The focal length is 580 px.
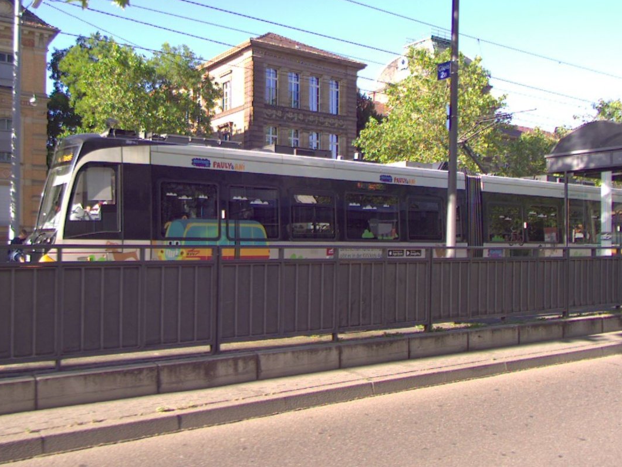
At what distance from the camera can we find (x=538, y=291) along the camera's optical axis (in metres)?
8.46

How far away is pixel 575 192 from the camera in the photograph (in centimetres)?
2272

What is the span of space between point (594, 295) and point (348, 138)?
43053mm

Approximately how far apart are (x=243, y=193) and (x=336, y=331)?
24.7ft

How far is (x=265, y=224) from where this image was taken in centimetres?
1381

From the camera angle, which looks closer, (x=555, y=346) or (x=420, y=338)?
(x=420, y=338)

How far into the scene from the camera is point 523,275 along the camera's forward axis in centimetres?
825

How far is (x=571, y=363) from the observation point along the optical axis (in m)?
7.18

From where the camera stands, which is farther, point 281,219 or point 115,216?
point 281,219

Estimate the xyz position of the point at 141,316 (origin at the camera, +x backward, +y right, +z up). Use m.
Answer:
(-4.69, -1.42, -0.67)

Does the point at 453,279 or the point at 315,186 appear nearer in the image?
the point at 453,279

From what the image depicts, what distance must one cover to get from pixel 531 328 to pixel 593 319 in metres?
1.50

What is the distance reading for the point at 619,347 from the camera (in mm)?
8304

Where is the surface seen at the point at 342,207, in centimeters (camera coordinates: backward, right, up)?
(-1550, 77, 67)

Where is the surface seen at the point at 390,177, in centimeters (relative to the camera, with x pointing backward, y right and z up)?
(-1666, 214, 150)

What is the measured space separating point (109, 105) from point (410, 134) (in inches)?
1001

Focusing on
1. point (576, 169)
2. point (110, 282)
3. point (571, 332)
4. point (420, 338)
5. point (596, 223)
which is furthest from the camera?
point (576, 169)

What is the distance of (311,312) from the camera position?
5.91 meters

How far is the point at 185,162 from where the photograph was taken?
491 inches

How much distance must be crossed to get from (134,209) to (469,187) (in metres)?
11.2

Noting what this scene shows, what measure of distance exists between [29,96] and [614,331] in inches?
1137

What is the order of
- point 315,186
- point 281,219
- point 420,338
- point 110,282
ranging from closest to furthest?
point 110,282
point 420,338
point 315,186
point 281,219

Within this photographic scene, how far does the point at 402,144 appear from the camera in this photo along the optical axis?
139 feet
